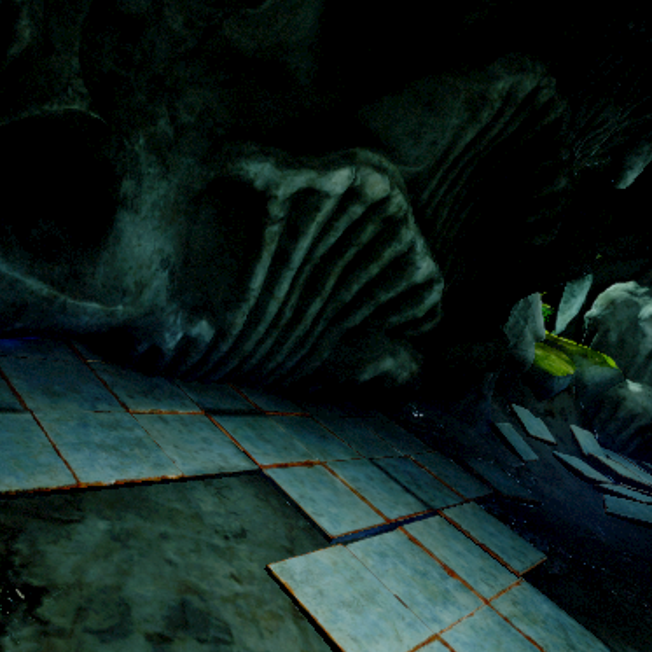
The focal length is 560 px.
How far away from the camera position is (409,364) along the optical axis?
18.5 ft

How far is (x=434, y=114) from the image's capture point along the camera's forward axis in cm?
524

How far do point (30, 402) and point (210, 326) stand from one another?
162cm

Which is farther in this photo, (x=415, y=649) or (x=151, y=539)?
(x=415, y=649)

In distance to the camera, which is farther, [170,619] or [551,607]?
[551,607]

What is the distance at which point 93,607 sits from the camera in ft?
7.81

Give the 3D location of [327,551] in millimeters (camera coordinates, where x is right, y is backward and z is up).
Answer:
(-9, -3710, -1504)

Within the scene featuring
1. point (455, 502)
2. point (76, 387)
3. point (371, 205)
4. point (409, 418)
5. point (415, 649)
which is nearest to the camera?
point (415, 649)

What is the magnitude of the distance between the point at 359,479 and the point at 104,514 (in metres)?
2.55

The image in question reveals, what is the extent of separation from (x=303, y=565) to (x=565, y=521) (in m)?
4.79

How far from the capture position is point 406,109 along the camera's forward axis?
530 centimetres

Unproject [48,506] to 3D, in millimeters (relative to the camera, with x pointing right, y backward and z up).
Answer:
(-1507, -2819, -978)

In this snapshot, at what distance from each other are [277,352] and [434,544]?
2192 millimetres

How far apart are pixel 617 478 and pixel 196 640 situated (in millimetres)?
10308

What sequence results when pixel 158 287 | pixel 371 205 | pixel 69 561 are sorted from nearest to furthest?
pixel 69 561 → pixel 158 287 → pixel 371 205

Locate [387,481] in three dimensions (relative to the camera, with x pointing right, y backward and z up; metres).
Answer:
(0.53, -5.28, -1.45)

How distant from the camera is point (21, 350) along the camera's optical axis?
13.9ft

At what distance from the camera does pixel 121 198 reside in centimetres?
414

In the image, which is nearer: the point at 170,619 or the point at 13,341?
the point at 170,619

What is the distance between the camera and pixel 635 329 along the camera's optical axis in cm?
1354

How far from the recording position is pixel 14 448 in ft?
9.94

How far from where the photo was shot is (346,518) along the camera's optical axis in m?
4.28

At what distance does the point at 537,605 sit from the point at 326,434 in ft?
7.60
